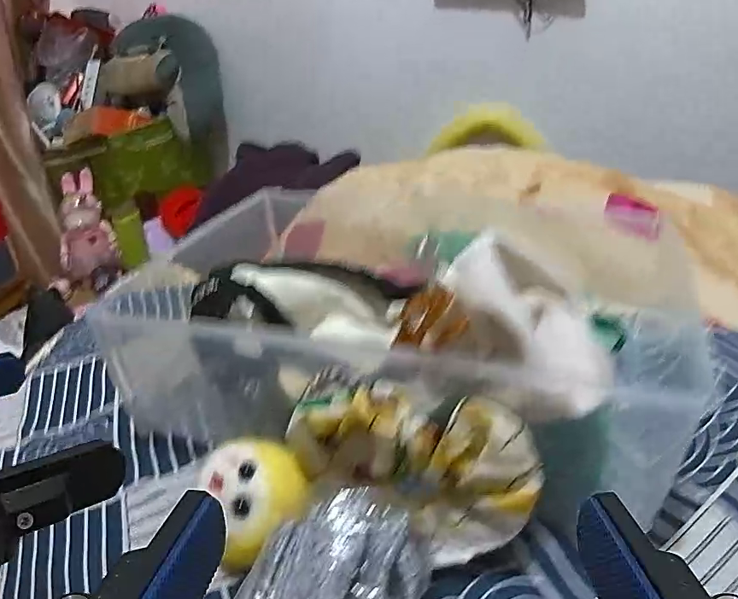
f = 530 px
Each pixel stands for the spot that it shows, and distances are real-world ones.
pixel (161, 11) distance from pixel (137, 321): 1.878 meters.
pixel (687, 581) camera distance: 0.068 meters.
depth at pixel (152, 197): 1.246 meters.
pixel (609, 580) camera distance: 0.083 meters.
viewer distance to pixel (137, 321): 0.207 meters.
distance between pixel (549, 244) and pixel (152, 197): 1.177 meters.
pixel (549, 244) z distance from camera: 0.292 meters.
